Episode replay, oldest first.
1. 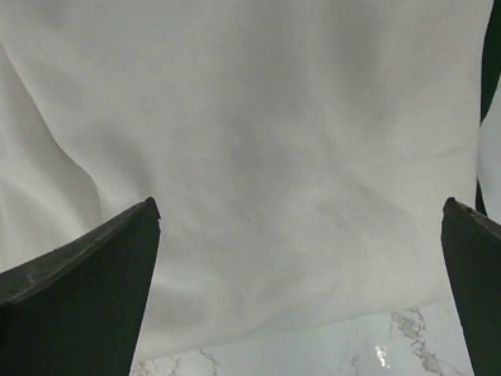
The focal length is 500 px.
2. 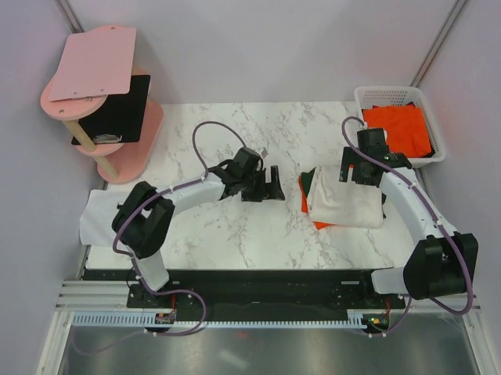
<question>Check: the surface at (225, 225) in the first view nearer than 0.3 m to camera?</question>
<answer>Yep.</answer>
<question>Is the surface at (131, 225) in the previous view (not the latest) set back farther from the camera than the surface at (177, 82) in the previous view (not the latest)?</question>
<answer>Nope.</answer>
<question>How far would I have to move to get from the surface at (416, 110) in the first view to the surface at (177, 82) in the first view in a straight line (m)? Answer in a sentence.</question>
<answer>The 3D distance between the surface at (416, 110) in the first view and the surface at (177, 82) in the first view comes to 0.106 m.</answer>
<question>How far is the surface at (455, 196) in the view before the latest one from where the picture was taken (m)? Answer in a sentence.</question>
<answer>The depth of the surface at (455, 196) in the view before the latest one is 0.229 m.</answer>
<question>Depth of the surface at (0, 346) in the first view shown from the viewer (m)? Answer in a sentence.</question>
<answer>The scene depth at the surface at (0, 346) in the first view shown is 0.079 m.</answer>
